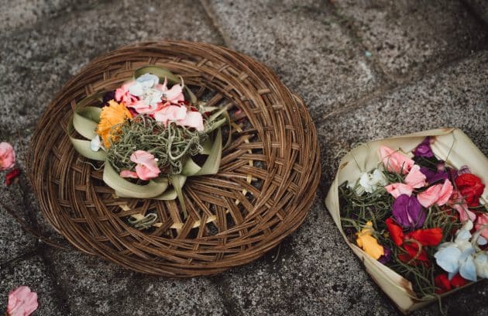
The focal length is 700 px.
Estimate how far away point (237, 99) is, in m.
0.65
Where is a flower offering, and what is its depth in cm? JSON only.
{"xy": [149, 134], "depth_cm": 60.2}
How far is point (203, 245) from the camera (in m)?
0.61
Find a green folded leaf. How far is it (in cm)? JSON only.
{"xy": [132, 187], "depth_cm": 59.6}
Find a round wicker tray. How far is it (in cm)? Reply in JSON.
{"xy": [211, 201], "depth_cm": 62.2}
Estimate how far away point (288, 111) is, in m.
0.63
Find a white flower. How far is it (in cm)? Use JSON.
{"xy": [458, 255], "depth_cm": 57.3}
